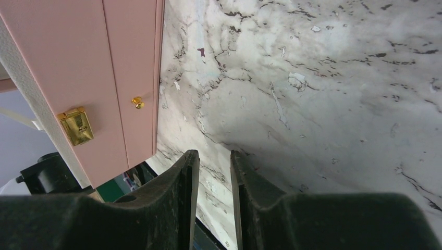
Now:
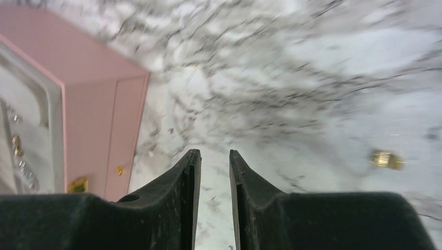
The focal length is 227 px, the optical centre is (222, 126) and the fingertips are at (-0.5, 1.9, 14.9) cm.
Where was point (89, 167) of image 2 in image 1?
[87, 95]
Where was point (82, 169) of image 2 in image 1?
[76, 97]
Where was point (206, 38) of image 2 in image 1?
out of view
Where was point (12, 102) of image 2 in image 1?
out of view
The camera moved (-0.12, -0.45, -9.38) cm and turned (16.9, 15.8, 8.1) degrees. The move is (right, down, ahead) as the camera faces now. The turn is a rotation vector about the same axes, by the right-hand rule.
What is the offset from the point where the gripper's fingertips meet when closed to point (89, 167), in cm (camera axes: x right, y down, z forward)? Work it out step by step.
Match in image 1: (87, 95)
Lens distortion: small
With the camera's turn undone = (87, 95) rotated by (-16.9, -15.8, -8.1) degrees = (-20, 194)
Parallax in x = -20 - 89 = -109 px
Pixels from centre = -20 - 222 = -242 px
Depth = (focal length × move right - pixels from centre × move ahead) / parallax = (227 × (-0.12) - (-242) × (-9.38)) / (-109) = (-27.24 - 2269.96) / (-109) = -2297.2 / (-109) = 21.1 cm
Right of the camera ≈ -12.5 cm
Down from the camera ≈ 3.9 cm
From the fingertips = (right, down, depth) - fingertips = (-12.5, 3.9, 21.1) - (-0.5, 1.9, 14.9) = (-12.0, 2.0, 6.2) cm
Would closing now pinch that exact spot? no
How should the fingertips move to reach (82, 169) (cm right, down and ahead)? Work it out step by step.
Match in image 1: (76, 97)
Lens distortion: small
With the camera's turn undone = (76, 97) rotated by (-16.9, -15.8, -8.1) degrees = (-39, 199)
Parallax in x = -39 - 82 = -121 px
Pixels from centre = -39 - 222 = -261 px
Depth = (focal length × move right - pixels from centre × move ahead) / parallax = (227 × (-0.12) - (-261) × (-9.38)) / (-121) = (-27.24 - 2448.18) / (-121) = -2475.42 / (-121) = 20.5 cm
Right of the camera ≈ -12.8 cm
Down from the camera ≈ 3.9 cm
From the fingertips = (right, down, depth) - fingertips = (-12.8, 3.9, 20.5) - (-0.5, 1.9, 14.9) = (-12.3, 2.0, 5.6) cm
Would closing now pinch that exact spot? no
